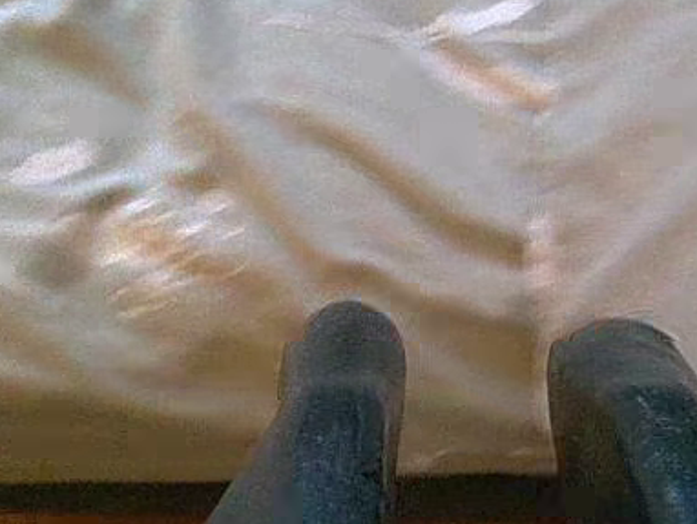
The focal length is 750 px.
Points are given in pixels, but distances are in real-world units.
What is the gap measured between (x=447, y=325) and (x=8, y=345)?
18.9 cm

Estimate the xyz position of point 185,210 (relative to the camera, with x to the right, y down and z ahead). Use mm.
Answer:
(-70, -22, 329)

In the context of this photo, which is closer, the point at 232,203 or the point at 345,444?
the point at 345,444

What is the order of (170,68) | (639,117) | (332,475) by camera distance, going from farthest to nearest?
(170,68), (639,117), (332,475)

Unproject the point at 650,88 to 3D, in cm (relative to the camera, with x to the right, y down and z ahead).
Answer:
(10.9, -6.3, 26.0)

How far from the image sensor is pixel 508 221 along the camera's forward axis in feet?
1.05

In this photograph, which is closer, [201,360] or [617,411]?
[617,411]

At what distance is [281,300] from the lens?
0.32m

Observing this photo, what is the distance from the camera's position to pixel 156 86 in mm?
349

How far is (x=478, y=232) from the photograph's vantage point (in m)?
0.32

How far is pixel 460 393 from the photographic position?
33.0 cm

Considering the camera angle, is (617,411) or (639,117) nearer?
(617,411)

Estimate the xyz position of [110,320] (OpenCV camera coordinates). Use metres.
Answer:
(-0.101, 0.026, 0.324)

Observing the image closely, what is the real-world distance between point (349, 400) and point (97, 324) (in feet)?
0.90

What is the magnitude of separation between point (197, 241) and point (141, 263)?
0.03 metres

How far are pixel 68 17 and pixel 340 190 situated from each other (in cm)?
15.3

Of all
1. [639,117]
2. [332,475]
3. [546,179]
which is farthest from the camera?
[546,179]

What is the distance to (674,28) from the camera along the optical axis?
0.854 ft

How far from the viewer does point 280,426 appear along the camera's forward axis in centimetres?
7.2

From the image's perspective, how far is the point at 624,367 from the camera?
80mm

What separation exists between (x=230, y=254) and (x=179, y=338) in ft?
0.14

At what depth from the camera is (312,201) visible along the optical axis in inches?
12.90

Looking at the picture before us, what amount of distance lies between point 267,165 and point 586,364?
0.858 feet
